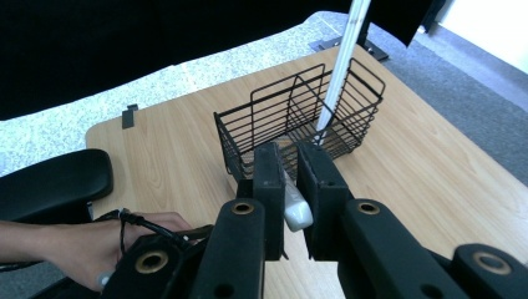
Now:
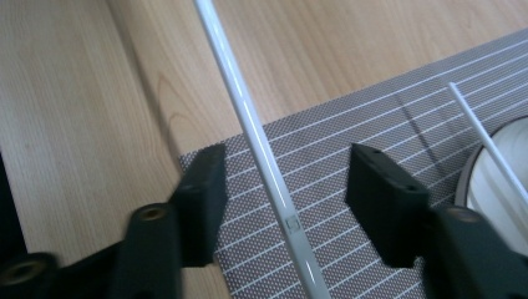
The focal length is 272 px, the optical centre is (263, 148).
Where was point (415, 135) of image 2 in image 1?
out of view
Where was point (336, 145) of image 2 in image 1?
out of view
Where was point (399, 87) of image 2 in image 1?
out of view
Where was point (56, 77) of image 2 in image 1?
out of view
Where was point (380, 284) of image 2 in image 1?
out of view
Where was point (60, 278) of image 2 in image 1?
on the gripper
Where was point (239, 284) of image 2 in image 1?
out of view
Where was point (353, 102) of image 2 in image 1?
out of view
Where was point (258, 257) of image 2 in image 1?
out of view
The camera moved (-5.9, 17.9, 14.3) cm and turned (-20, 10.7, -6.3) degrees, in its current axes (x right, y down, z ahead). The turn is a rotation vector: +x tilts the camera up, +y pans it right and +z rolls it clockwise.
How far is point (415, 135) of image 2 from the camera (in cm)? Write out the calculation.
In image 1: out of view, so can't triangulate
Depth: about 21.2 cm
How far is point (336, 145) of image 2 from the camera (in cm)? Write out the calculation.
In image 1: out of view, so can't triangulate
Depth: about 19.7 cm
